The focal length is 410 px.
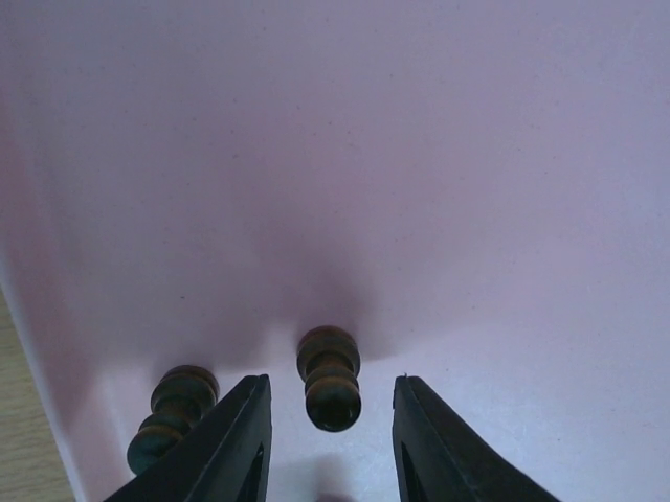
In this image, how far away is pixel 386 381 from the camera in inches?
4.27

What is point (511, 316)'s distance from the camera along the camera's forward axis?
0.352 ft

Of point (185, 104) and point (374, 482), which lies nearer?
point (185, 104)

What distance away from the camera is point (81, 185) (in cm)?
9.4

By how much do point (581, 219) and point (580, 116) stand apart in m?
0.025

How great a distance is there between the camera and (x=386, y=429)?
0.365 ft

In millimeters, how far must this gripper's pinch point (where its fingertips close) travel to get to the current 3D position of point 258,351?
23

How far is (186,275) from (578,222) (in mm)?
99

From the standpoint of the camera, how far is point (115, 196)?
0.095 m

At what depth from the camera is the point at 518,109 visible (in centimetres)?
9.7

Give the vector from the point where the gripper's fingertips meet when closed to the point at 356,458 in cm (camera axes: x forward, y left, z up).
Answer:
(1.7, -0.6, -2.3)

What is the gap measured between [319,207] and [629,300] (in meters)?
0.087

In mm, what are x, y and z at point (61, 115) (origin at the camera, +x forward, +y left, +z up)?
(91, 61, 31)

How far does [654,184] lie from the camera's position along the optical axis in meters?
0.103

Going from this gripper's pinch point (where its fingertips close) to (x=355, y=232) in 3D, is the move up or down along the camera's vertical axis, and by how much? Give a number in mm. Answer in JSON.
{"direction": "up", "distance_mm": 39}

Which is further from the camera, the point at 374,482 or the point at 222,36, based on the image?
the point at 374,482

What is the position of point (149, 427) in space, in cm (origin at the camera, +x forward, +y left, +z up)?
(8.3, 3.7, -3.6)

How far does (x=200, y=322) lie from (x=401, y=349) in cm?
5.2

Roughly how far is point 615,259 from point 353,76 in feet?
0.269

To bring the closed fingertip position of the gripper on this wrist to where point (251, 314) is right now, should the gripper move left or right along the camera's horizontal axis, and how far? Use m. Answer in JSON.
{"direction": "left", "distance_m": 0.021}

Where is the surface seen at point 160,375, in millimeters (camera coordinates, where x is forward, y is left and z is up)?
(105, 44, -32)

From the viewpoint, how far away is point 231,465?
63 mm

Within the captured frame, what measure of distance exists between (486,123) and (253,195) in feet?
0.190

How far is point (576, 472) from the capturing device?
11.8 cm
